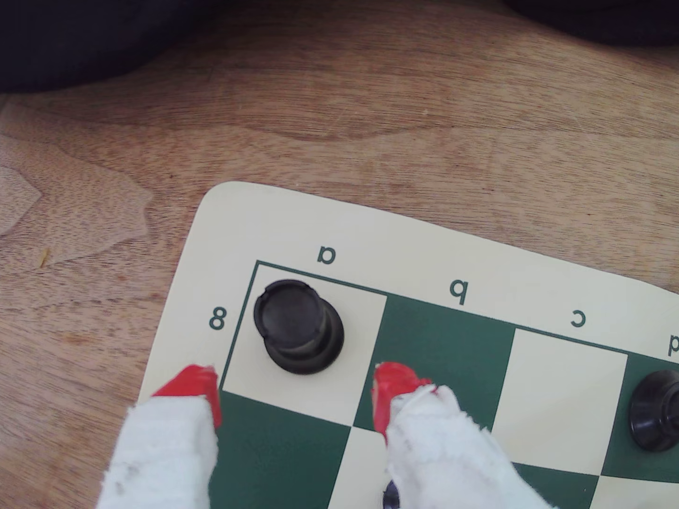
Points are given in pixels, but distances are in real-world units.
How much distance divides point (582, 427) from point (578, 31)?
13.4 cm

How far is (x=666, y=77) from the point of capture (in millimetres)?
175

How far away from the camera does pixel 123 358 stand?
157 mm

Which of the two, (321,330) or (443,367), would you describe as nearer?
(321,330)

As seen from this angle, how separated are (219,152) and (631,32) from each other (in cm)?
15.1

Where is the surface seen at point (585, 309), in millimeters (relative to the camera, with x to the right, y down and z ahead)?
(71, 16, 154)

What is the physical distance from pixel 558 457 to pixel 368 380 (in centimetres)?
5.9

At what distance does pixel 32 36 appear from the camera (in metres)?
0.145

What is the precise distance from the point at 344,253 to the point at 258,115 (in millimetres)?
53

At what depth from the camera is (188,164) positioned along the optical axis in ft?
0.568

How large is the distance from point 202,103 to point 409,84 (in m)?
0.066

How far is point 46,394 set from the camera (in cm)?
15.5

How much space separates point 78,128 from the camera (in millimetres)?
180

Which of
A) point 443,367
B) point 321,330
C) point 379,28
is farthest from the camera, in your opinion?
point 379,28

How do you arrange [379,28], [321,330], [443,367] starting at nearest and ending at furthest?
[321,330]
[443,367]
[379,28]

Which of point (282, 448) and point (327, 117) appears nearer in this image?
point (282, 448)

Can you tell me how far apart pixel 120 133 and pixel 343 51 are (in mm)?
79

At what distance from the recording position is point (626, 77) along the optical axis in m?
0.176

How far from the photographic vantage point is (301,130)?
174 millimetres

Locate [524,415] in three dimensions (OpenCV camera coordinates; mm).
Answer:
(51, 44, 147)

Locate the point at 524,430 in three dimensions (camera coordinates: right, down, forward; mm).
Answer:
(51, 48, 146)

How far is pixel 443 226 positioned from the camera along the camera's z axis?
0.537 ft
